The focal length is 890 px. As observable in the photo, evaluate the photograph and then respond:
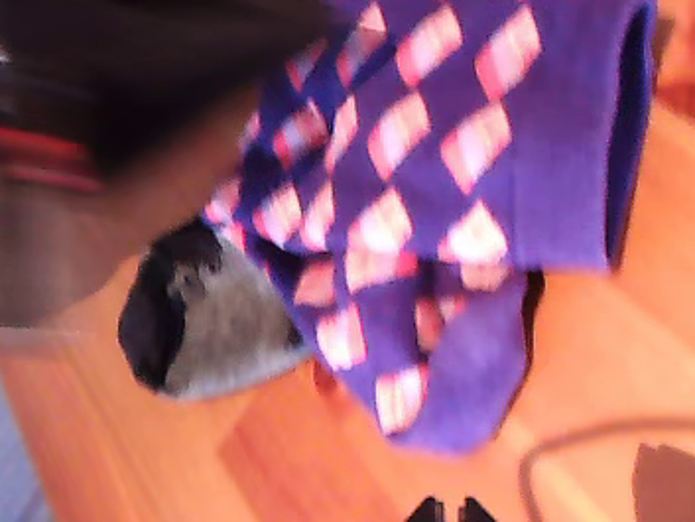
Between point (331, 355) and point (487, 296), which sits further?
point (331, 355)

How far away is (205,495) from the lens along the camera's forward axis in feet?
1.078

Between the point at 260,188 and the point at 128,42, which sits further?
the point at 260,188

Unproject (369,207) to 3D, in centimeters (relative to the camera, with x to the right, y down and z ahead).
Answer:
(0.6, -1.5, 25.9)

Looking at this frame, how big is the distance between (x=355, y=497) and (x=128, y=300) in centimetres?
13.8

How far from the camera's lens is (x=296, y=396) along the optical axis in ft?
1.025

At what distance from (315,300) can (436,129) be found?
0.068m

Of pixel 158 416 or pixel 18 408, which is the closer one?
pixel 158 416

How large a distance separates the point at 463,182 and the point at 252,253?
0.103 m

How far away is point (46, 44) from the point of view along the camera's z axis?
8.16 inches

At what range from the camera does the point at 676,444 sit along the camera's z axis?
0.215 meters

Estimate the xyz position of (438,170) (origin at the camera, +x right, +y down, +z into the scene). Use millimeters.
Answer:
(25, -25, 247)

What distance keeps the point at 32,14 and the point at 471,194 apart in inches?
4.41

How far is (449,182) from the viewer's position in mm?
244

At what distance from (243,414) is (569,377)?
13.4cm

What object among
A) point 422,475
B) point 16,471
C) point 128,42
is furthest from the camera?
point 16,471

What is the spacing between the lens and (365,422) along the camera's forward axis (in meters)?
0.287

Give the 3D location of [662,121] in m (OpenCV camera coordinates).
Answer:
(0.087, -0.039, 0.246)

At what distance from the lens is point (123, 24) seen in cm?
22.1

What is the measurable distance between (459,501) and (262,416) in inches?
3.65

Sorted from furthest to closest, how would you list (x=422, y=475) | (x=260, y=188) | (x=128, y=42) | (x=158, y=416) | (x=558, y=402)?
(x=158, y=416)
(x=260, y=188)
(x=422, y=475)
(x=558, y=402)
(x=128, y=42)

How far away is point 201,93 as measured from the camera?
239 millimetres

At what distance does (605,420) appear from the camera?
0.755 ft
